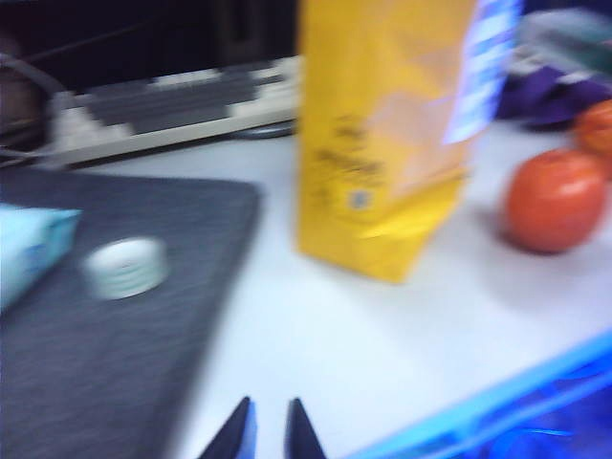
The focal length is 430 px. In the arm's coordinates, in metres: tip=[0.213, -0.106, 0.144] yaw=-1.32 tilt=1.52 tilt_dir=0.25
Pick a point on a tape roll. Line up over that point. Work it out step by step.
Tape roll: pixel (124, 268)
Where the gripper would land: below the picture
Gap right in the picture ≈ -0.123 m
Gap up in the picture ≈ 0.169 m
Picture right, in the arm's axes = (cos(yaw), sin(yaw)) = (cos(-1.32), sin(-1.32)) = (0.248, -0.969)
Picture up, in the arm's axes = (-sin(yaw), cos(yaw)) = (0.969, 0.248)
Move = gap right × picture right + gap up × picture up = -0.123 × (0.248, -0.969) + 0.169 × (0.969, 0.248) = (0.133, 0.161) m
Goal = tip + move = (0.213, -0.106) + (0.133, 0.161) = (0.346, 0.055) m
Distance to move = √(0.133² + 0.161²) = 0.209 m
Lined up before moving (within 0.02 m)? 0.209 ≥ 0.02, so no
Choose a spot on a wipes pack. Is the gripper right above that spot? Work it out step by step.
Wipes pack: pixel (30, 251)
Where the gripper would land: below the picture
Gap right in the picture ≈ -0.185 m
Gap up in the picture ≈ 0.175 m
Picture right, in the arm's axes = (cos(yaw), sin(yaw)) = (cos(-1.32), sin(-1.32)) = (0.248, -0.969)
Picture up, in the arm's axes = (-sin(yaw), cos(yaw)) = (0.969, 0.248)
Move = gap right × picture right + gap up × picture up = -0.185 × (0.248, -0.969) + 0.175 × (0.969, 0.248) = (0.124, 0.223) m
Goal = tip + move = (0.213, -0.106) + (0.124, 0.223) = (0.337, 0.117) m
Distance to move = √(0.124² + 0.223²) = 0.255 m
Lined up (within 0.02 m)? 0.255 ≥ 0.02, so no
